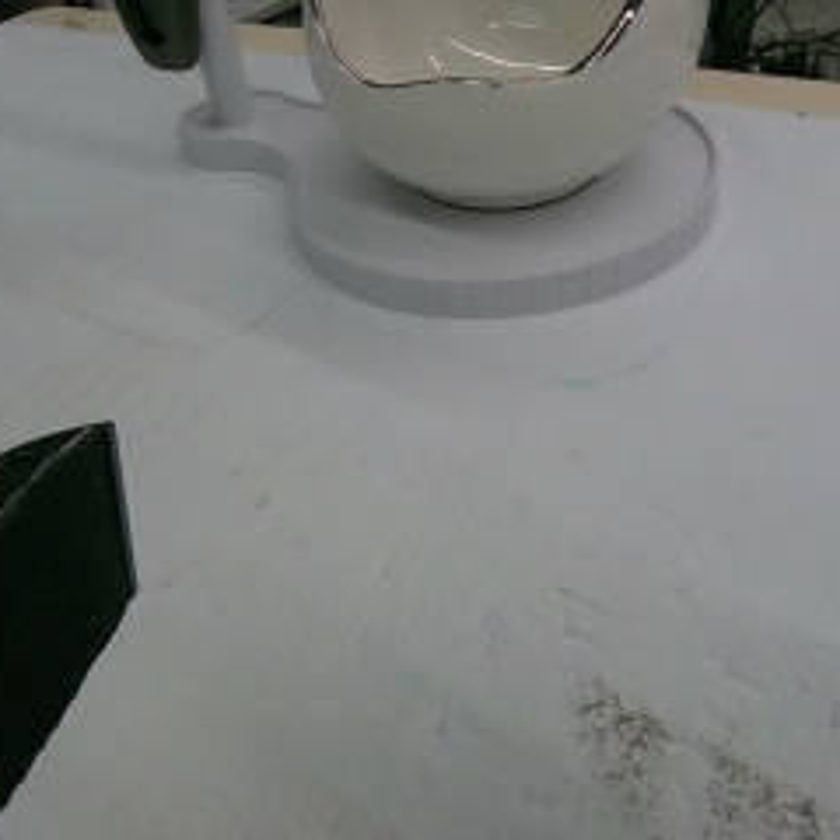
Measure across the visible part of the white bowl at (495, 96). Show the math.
Actual size ≈ 11.1 cm
Edges: (327, 105), (670, 105)
Size in pixels = 670 - 327 = 343 px
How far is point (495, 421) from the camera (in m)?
0.220
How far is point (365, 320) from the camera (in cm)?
26.3
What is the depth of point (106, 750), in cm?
16.3
